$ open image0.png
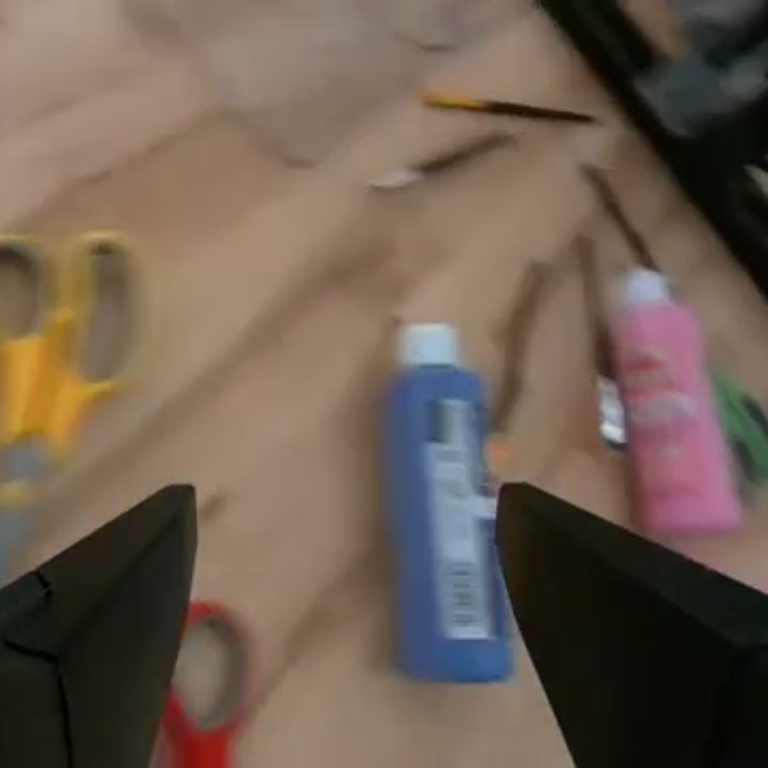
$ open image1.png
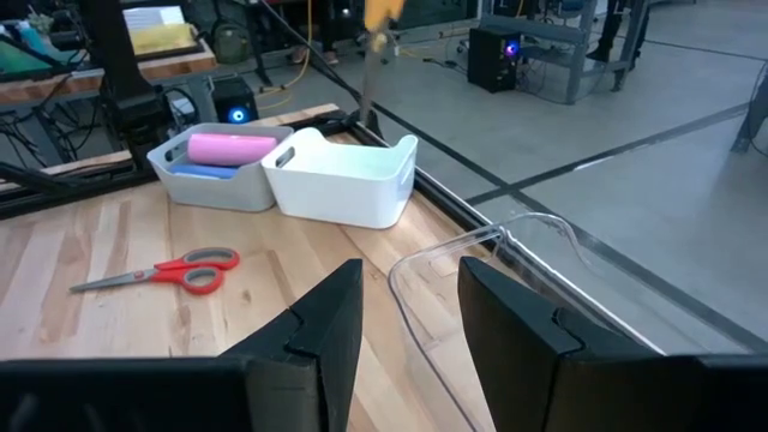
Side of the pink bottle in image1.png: left.
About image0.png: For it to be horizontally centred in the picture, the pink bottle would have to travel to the left.
